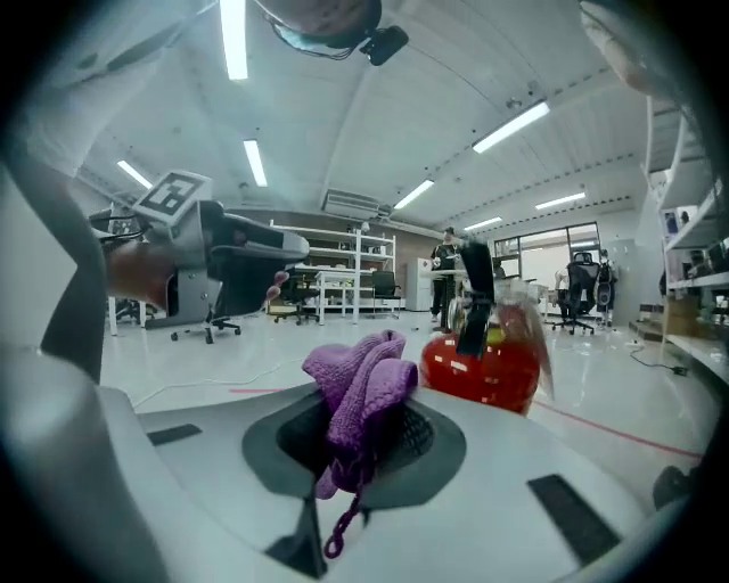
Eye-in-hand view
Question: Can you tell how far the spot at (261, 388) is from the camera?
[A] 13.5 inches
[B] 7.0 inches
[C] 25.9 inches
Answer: C

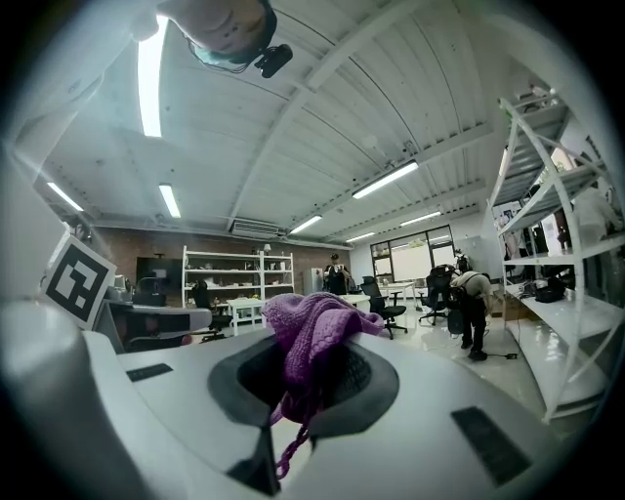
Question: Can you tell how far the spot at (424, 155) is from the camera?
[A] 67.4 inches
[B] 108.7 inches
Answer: A

